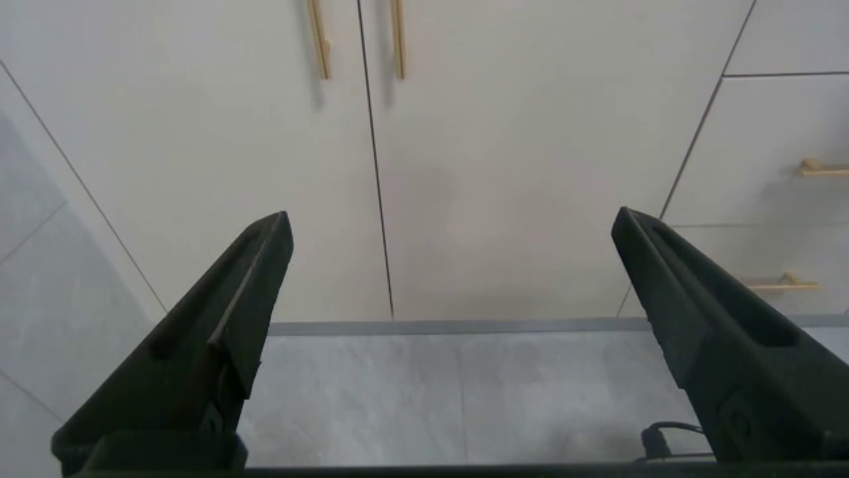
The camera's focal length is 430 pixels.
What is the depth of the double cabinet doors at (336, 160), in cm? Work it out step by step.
Actual size ≈ 81.0 cm
Endpoints: (68, 160), (682, 160)
Size in the image = 682 - 68 = 614 px
Depth = focal length * actual size / size in the image = 430 * 81.0 / 614 = 56.7 cm
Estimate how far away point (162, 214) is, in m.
0.62
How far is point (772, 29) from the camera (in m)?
0.46
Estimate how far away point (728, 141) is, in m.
0.55
